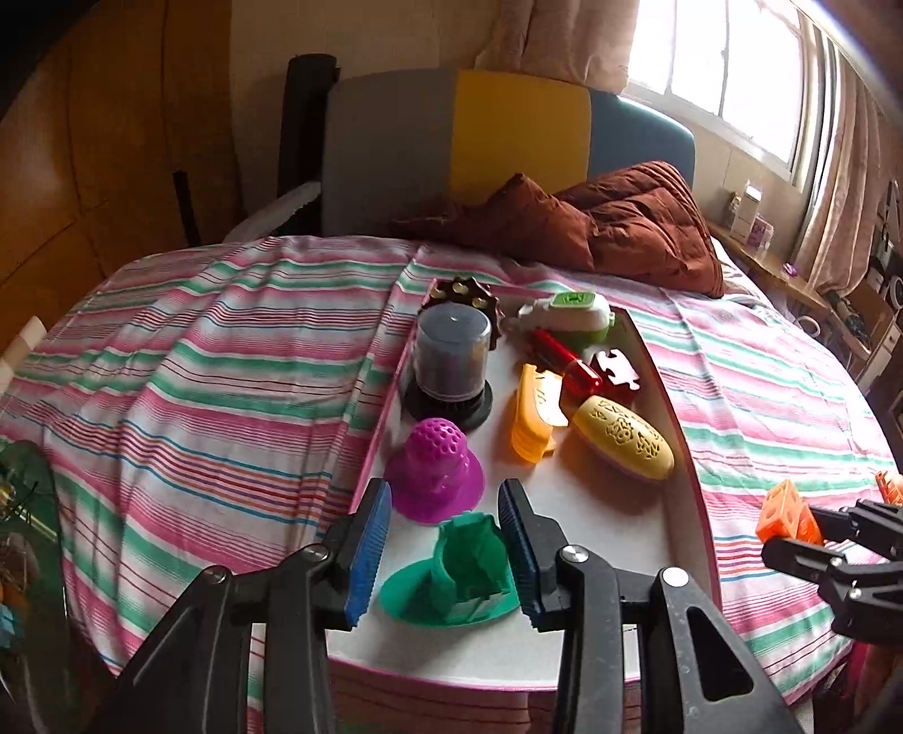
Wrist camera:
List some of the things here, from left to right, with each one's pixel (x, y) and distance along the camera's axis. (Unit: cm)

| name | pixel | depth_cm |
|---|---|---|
| silver metal piece | [214, 575] | 6.3 |
| silver metal piece | [318, 553] | 7.6 |
| purple plastic toy | [434, 477] | 16.7 |
| clear plastic jar | [452, 343] | 18.5 |
| green plastic toy | [468, 579] | 11.2 |
| silver metal piece | [576, 554] | 7.5 |
| green plastic toy | [580, 320] | 25.2 |
| yellow oval case | [622, 437] | 18.8 |
| white shallow box | [635, 524] | 17.5 |
| brown puffer jacket | [651, 228] | 41.1 |
| silver metal piece | [676, 577] | 6.1 |

